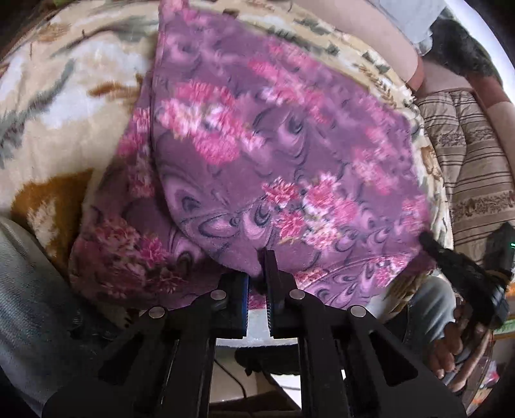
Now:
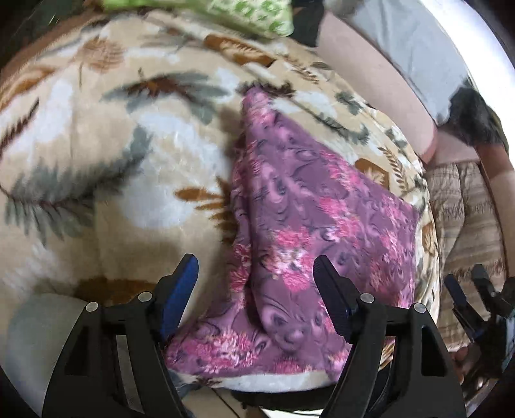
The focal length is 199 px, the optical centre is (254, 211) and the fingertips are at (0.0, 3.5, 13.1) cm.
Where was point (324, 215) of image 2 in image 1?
[256, 76]
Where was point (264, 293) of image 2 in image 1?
[162, 159]
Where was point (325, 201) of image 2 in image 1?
[256, 62]
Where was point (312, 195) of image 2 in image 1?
[237, 58]
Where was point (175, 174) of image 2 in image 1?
[91, 78]
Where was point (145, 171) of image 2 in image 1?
[67, 85]
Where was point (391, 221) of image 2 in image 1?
[375, 117]
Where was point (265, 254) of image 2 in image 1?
[161, 108]
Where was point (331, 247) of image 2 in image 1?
[271, 110]
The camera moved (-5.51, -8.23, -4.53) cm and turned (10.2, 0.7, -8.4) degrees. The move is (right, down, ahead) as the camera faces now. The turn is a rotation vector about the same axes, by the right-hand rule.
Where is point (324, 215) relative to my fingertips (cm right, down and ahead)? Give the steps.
Same point in image 1: (256, 76)
Lens distortion: too large to triangulate
Depth ≈ 18.8 cm
Right of the camera ≈ 6.8 cm
Down from the camera ≈ 0.4 cm
From the fingertips = (right, down, depth) − fingertips = (6.8, 0.4, 18.8) − (0.0, 3.5, 13.1) = (6.8, -3.1, 5.7) cm
Is that point where the fingertips would close? no
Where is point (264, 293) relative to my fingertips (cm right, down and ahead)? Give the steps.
Same point in image 1: (162, 159)
Lens distortion: too large to triangulate
Depth ≈ 14.2 cm
Right of the camera ≈ 0.7 cm
Down from the camera ≈ 6.3 cm
From the fingertips = (right, down, depth) − fingertips = (0.7, 6.3, 14.2) − (0.0, 3.5, 13.1) = (0.7, 2.8, 1.1) cm
Is that point where the fingertips would close? no
